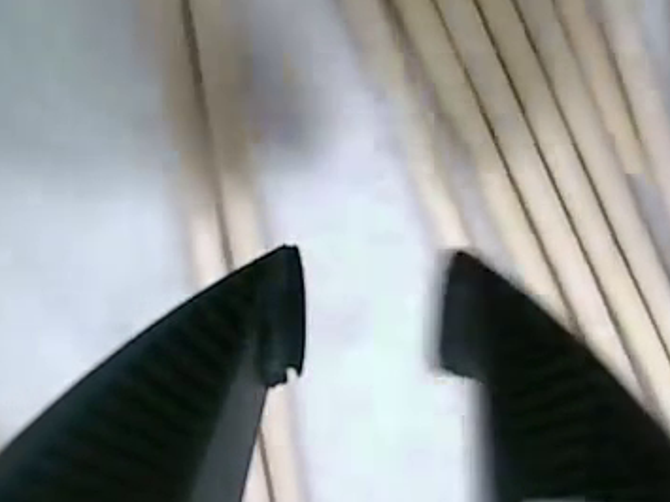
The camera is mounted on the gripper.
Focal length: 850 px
Prompt: is the spot at pixel 359,493 further away than 40 centimetres from cam
A) No
B) Yes
Response: A

Prompt: is the spot at pixel 42,170 further away than 20 centimetres from cam
A) No
B) Yes
Response: A

Prompt: is the spot at pixel 395,136 further away than 26 centimetres from cam
A) No
B) Yes
Response: A

